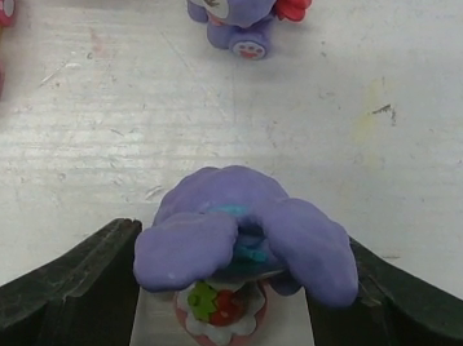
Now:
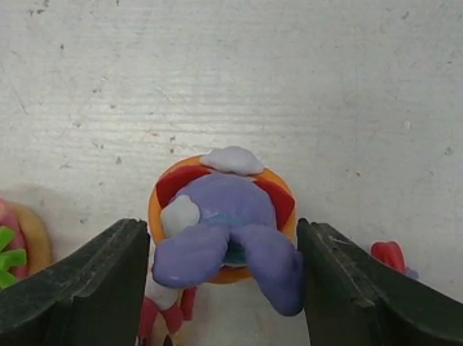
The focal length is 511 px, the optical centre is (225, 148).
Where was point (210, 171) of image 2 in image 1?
moved
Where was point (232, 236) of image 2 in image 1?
moved
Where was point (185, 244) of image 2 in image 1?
moved
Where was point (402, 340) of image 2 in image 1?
on the gripper
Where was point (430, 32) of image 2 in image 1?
out of view
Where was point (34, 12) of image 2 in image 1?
out of view
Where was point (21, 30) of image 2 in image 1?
out of view
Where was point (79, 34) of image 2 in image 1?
out of view
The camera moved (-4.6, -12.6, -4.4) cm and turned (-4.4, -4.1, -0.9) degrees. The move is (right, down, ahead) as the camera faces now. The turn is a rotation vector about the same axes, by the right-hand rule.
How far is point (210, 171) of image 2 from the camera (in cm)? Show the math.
Same point in image 1: it moved, so can't triangulate
Estimated depth ≈ 17.7 cm
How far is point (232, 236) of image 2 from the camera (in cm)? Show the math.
Same point in image 1: it moved, so can't triangulate
Estimated depth ≈ 13.8 cm
